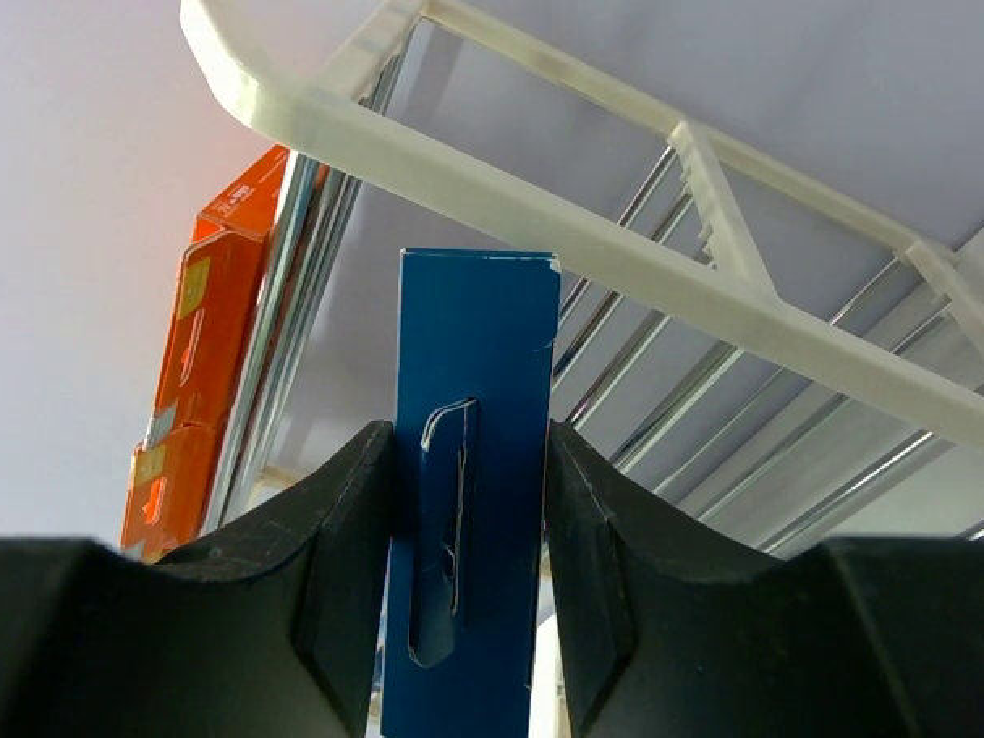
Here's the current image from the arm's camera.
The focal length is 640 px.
range to the held blue pack at (475,334) from gripper tips - 3.0 cm
